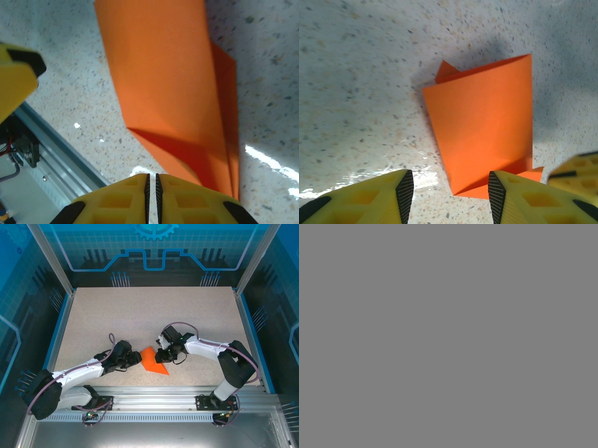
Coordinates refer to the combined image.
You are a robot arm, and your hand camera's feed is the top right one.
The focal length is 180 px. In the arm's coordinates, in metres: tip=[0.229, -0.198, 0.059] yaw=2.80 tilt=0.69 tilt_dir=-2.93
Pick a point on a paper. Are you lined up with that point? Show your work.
Paper: pixel (486, 126)
Going straight down, the gripper lands at: (412, 150)
Gap right in the image ≈ 0.056 m
Gap up in the image ≈ 0.015 m
Image right, in the arm's axes = (cos(yaw), sin(yaw)) = (cos(2.80), sin(2.80)) = (-0.942, 0.335)
Image up, in the arm's axes = (-sin(yaw), cos(yaw)) = (-0.335, -0.942)
Move = gap right × image right + gap up × image up = 0.056 × (-0.942, 0.335) + 0.015 × (-0.335, -0.942) = (-0.058, 0.005) m
Target = tip + move = (0.229, -0.198) + (-0.058, 0.005) = (0.171, -0.193) m
Length of the move = √((-0.058)² + 0.005²) = 0.058 m
Lined up (within 0.02 m)? 0.058 ≥ 0.02, so no
